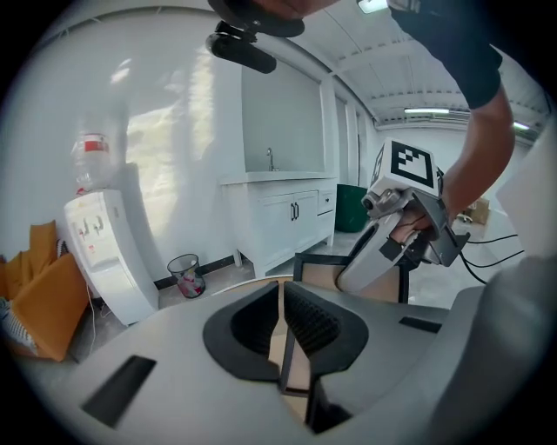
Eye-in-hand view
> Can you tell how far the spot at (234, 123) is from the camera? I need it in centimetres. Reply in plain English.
Along the camera's viewing axis, the spot at (234, 123) is 99.5 centimetres out.
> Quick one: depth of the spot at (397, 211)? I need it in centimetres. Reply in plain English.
The distance from the camera to the spot at (397, 211) is 10.8 centimetres.
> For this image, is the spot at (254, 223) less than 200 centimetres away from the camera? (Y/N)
Y
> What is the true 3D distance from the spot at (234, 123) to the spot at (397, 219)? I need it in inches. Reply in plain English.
Straight-line distance, the spot at (234, 123) to the spot at (397, 219): 53.1 inches.
